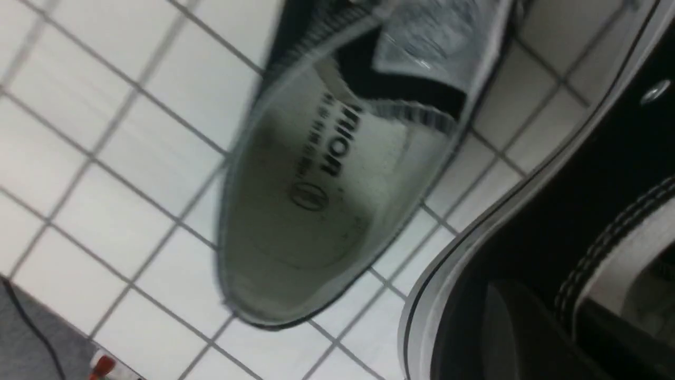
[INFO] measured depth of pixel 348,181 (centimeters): 20.8
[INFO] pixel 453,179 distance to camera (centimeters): 21.8
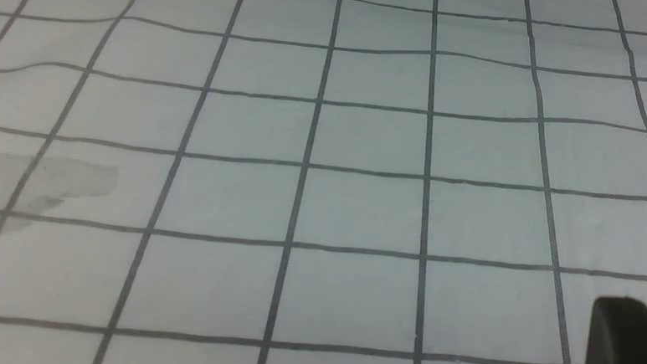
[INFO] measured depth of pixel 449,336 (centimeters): 24.0
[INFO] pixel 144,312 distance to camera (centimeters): 24.8
